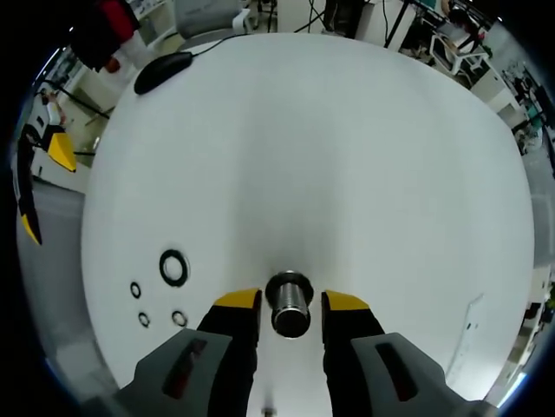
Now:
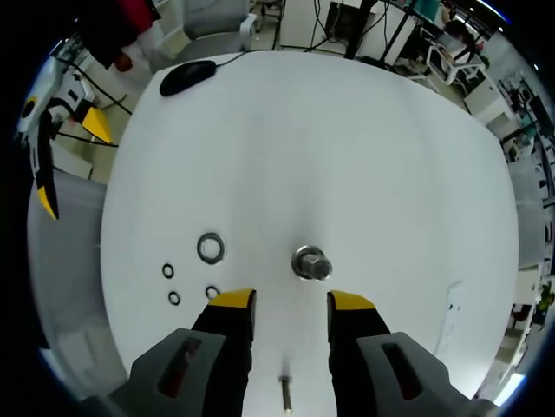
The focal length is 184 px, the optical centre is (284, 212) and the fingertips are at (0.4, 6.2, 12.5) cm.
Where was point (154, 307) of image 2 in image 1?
[127, 328]
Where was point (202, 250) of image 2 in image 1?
[164, 270]
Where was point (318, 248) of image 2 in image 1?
[300, 273]
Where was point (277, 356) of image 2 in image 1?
[258, 388]
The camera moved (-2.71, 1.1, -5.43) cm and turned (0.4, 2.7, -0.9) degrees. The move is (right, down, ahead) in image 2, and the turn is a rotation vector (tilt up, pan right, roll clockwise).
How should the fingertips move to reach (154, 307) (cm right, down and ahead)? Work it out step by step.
Same point in image 1: (127, 328)
Lens distortion: too large to triangulate
Depth by eye ~ 17.2 cm
Right of the camera ~ -16.8 cm
Down from the camera ~ 12.4 cm
Offset = (right, down, depth) - fingertips = (-16.8, 12.4, 17.2) - (0.4, 6.2, 12.5) = (-17.2, 6.2, 4.7) cm
If I closed now, would that point be between the fingertips? no
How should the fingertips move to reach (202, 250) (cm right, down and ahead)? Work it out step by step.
Same point in image 1: (164, 270)
Lens distortion: too large to triangulate
Depth by eye ~ 19.1 cm
Right of the camera ~ -9.3 cm
Down from the camera ~ 4.3 cm
Offset = (right, down, depth) - fingertips = (-9.3, 4.3, 19.1) - (0.4, 6.2, 12.5) = (-9.7, -1.9, 6.6) cm
If I closed now, would that point be between the fingertips? no
